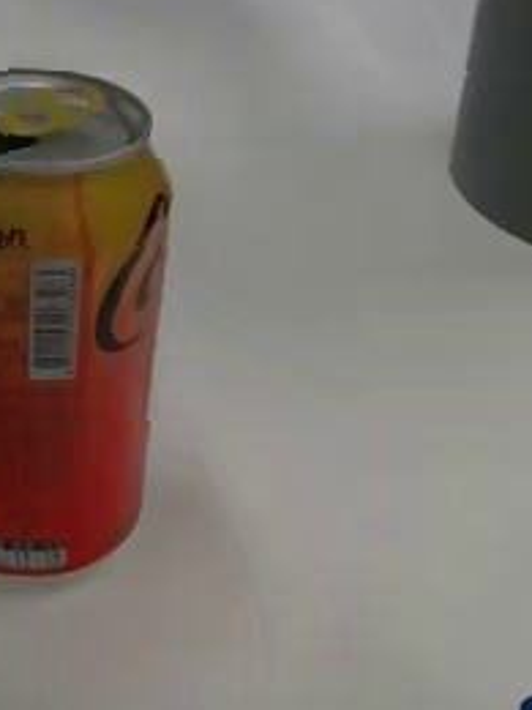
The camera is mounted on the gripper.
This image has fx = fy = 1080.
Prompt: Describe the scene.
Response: A drink can with a yellow-to-red design stands on a pale, plain surface at the left, partly cut off by the edge of the photo. A dark grey rounded object is partly visible at the upper right, and a small bit of something blue shows in the bottom right corner.

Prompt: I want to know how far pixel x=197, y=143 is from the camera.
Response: Pixel x=197, y=143 sits about 53.8 cm away.

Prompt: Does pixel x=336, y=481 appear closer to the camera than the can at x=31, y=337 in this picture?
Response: no

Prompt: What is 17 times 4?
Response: 68

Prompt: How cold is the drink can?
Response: Can't tell from a photo.

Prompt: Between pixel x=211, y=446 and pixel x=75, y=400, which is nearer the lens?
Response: The nearer one is pixel x=75, y=400.

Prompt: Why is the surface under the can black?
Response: It isn't; it's pale grey or white.

